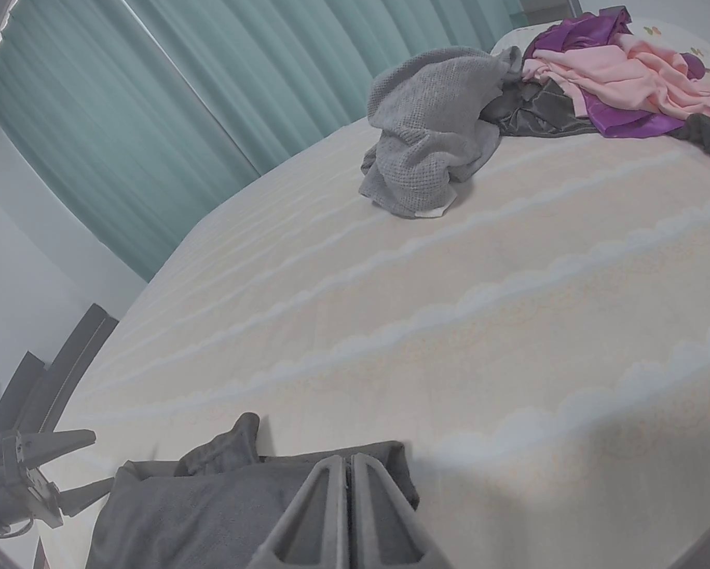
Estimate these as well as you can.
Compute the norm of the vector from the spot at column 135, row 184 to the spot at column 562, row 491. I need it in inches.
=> About 92.4 in
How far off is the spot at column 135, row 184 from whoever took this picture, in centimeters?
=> About 154.4 cm
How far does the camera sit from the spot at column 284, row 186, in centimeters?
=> About 67.6 cm
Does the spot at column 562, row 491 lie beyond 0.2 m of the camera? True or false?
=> False
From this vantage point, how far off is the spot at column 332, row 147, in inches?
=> About 29.5 in
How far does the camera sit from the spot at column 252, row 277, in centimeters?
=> About 33.4 cm
